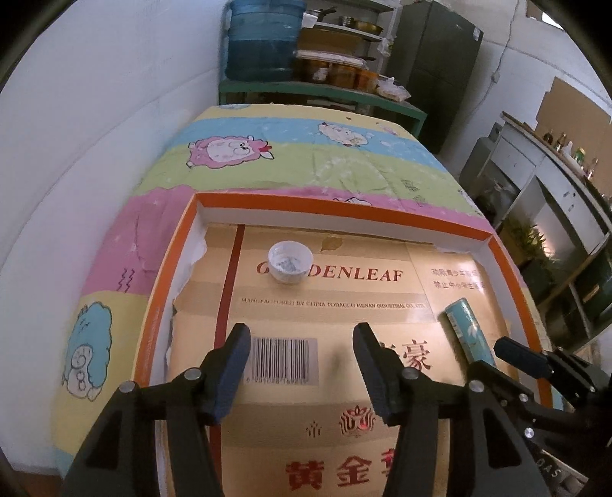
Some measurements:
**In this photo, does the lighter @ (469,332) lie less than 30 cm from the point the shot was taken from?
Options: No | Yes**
Yes

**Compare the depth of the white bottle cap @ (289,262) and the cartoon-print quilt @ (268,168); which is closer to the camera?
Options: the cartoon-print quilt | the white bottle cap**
the white bottle cap

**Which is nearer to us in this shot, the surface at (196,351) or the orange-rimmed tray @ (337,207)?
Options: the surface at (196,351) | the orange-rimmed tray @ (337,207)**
the surface at (196,351)

